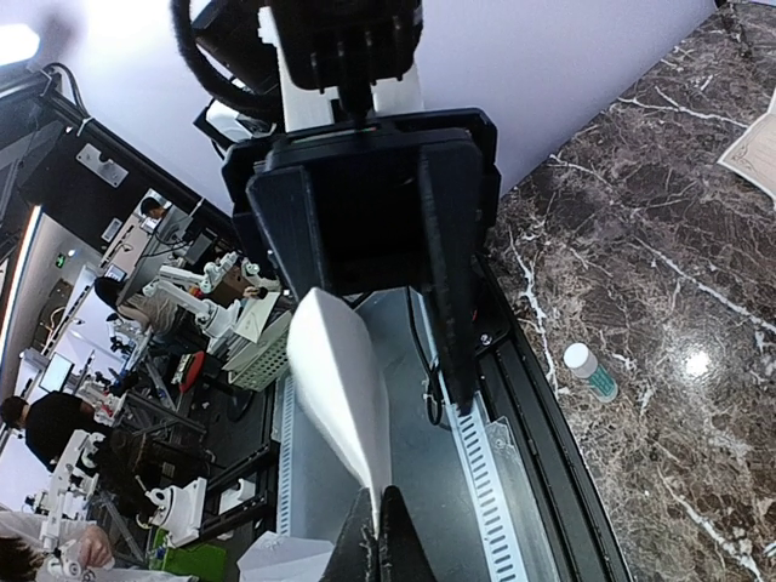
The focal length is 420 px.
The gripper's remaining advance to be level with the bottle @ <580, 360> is 19.4 cm.
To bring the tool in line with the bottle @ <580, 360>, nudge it right.
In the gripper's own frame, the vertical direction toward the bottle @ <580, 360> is down.
